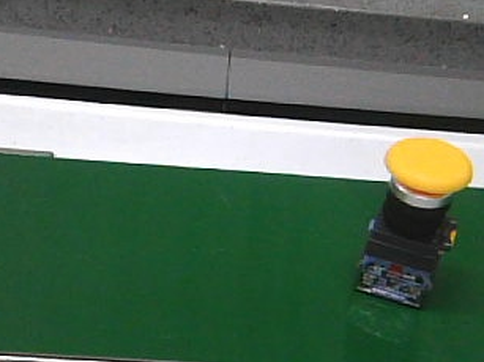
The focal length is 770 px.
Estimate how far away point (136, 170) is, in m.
0.442
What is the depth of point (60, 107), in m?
0.612
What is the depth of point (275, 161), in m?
0.583
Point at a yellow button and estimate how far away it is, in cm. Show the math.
Pixel: (428, 166)
Edge pixels: (388, 167), (472, 167)
Size in the image = 472 - 388 = 84 px
True size ≈ 3.6 cm
Depth = focal length * true size / size in the image = 770 * 3.6 / 84 = 33.0 cm
